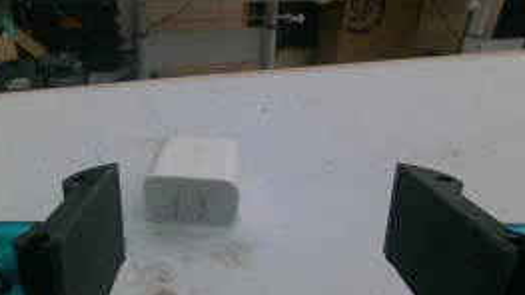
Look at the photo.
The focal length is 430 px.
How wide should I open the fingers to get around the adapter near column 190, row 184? About 4.4 cm.
